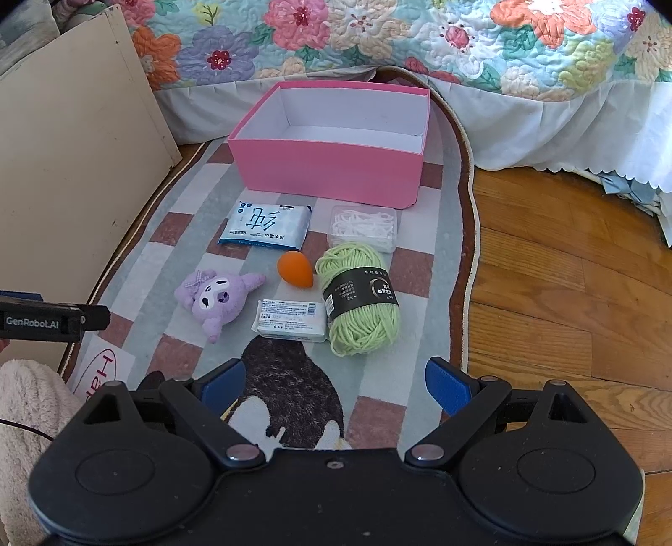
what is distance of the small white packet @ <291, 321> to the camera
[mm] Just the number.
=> 347
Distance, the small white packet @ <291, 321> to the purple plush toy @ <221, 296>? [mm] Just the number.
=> 92
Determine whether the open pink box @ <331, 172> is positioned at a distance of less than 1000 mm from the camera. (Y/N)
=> Y
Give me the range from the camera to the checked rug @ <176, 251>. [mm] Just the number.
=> 439
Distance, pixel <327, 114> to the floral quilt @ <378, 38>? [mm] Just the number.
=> 188
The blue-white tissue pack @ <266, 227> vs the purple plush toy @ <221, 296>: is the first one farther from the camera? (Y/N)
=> Y
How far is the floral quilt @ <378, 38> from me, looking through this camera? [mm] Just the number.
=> 385
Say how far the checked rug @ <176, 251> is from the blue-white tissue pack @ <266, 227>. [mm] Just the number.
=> 155
